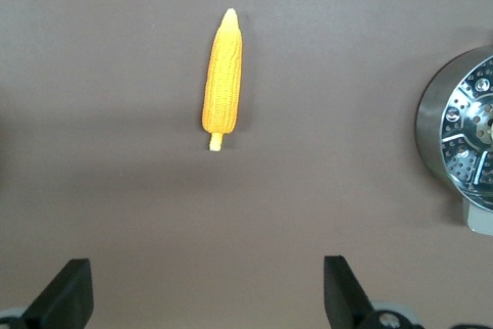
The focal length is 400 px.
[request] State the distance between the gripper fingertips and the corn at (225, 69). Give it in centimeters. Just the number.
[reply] 42.3
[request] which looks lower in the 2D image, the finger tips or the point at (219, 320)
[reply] the point at (219, 320)
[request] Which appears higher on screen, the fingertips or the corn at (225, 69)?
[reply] the corn at (225, 69)
